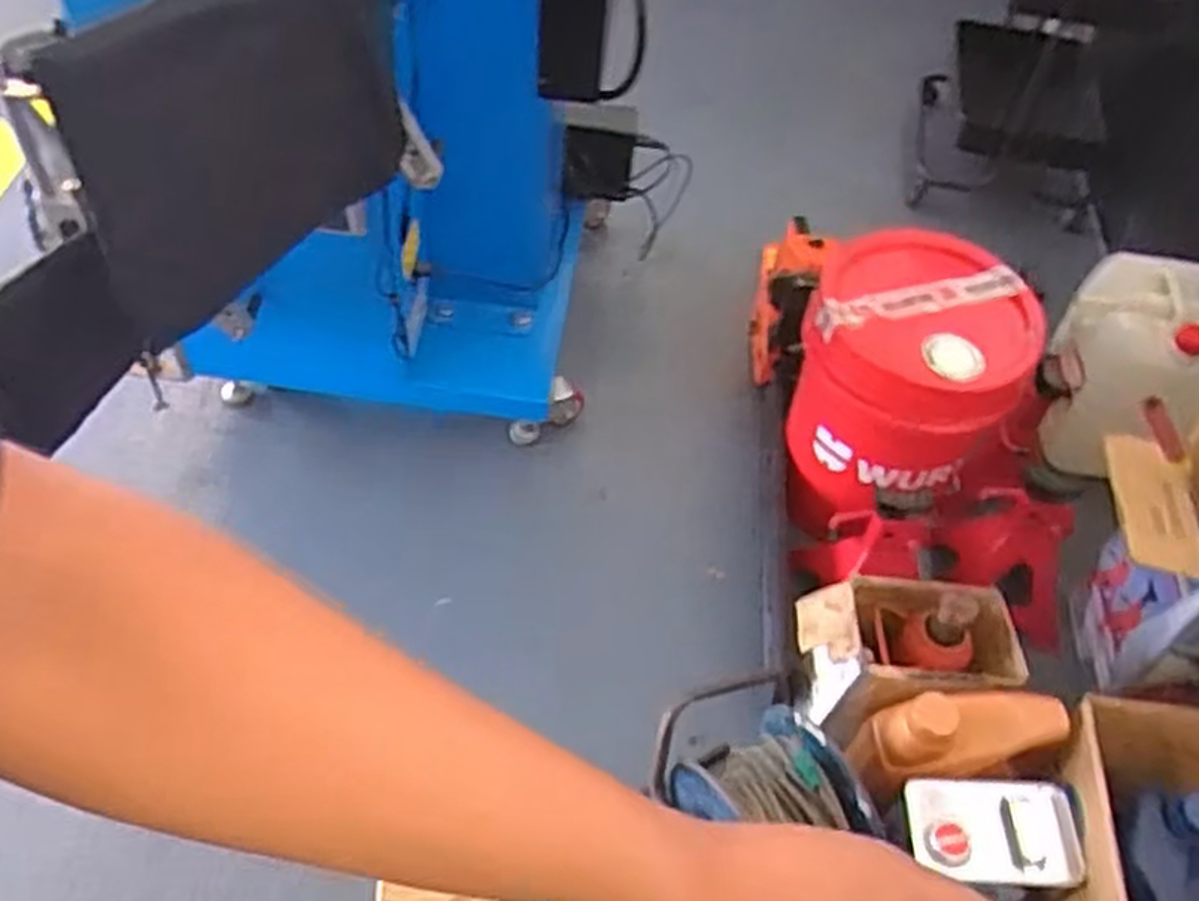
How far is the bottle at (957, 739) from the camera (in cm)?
117.5
